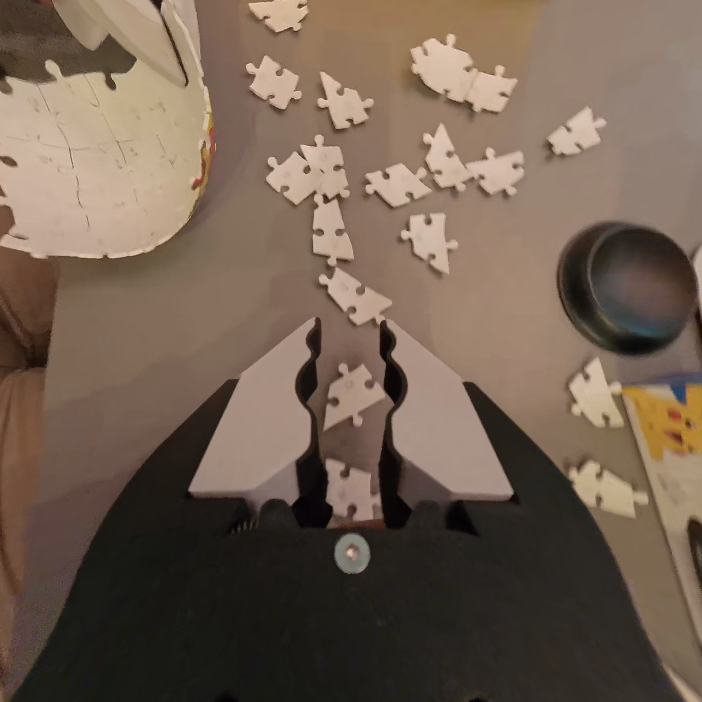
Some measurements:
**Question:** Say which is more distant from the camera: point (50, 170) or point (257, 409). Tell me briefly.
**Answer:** point (50, 170)

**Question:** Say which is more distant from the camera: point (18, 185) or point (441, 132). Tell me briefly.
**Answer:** point (441, 132)

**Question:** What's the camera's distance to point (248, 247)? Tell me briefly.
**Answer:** Maybe 183 millimeters.

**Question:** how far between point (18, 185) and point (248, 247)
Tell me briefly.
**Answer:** Roughly 117 millimeters.

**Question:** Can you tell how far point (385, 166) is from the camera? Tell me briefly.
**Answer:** 197 millimeters, roughly.

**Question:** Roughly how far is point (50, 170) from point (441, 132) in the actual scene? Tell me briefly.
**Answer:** That's roughly 236 millimeters.

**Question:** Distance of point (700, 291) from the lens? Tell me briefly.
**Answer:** Maybe 195 millimeters.

